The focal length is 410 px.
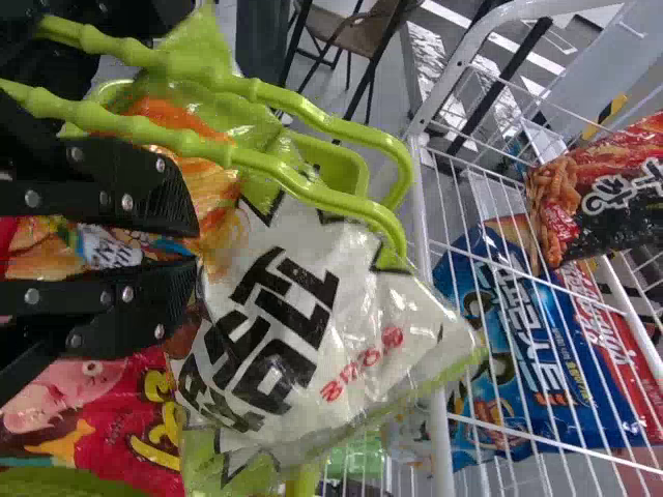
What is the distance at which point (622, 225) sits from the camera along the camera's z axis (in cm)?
38.9

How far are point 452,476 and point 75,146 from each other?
0.257m

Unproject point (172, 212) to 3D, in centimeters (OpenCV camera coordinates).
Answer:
(-6.0, -1.2, 14.8)

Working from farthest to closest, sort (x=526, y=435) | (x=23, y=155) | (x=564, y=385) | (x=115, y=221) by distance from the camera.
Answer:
(x=564, y=385) → (x=526, y=435) → (x=115, y=221) → (x=23, y=155)

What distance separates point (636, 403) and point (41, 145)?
0.468m

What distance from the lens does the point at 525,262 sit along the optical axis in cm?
45.2

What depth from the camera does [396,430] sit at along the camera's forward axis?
507mm

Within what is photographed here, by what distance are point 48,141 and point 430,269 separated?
29.3 centimetres

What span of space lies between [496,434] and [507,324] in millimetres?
111

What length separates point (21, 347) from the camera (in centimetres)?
10.6

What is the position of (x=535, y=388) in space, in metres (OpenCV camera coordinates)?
(0.192, 0.138, 0.392)

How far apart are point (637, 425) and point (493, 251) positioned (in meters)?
0.211

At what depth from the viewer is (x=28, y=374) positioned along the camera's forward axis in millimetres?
102

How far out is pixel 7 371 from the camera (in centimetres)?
9.7

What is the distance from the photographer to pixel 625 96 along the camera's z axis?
1.945 metres

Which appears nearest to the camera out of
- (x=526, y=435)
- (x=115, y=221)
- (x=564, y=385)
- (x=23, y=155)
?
(x=23, y=155)

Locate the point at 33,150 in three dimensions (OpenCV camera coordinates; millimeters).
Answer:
(-73, -23, 98)

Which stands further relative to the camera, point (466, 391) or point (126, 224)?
point (466, 391)

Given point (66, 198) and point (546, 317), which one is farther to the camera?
point (546, 317)

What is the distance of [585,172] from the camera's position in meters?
0.429

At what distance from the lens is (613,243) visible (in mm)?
398

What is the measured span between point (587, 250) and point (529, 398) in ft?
0.525

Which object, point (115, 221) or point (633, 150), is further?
point (633, 150)
